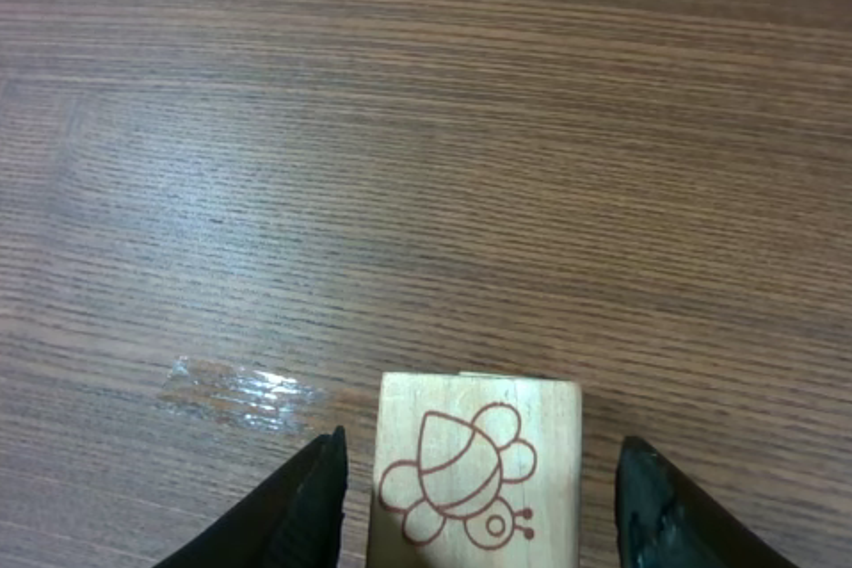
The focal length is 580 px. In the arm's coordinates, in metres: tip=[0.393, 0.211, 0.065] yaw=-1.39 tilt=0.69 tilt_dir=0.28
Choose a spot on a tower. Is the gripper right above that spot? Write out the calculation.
Tower: pixel (481, 422)
Going straight down, the gripper lands at: (479, 463)
Gap right in the picture ≈ 0.001 m
Gap up in the picture ≈ 0.007 m
Picture right, in the arm's axes = (cos(yaw), sin(yaw)) = (cos(-1.39), sin(-1.39)) = (0.180, -0.984)
Picture up, in the arm's axes = (-sin(yaw), cos(yaw)) = (0.984, 0.180)
Move = gap right × picture right + gap up × picture up = 0.001 × (0.180, -0.984) + 0.007 × (0.984, 0.180) = (0.007, 0.000) m
Goal = tip + move = (0.393, 0.211) + (0.007, 0.000) = (0.400, 0.211) m
Distance to move = √(0.007² + 0.000²) = 0.007 m
Lined up (within 0.02 m)? 0.007 < 0.02, so yes
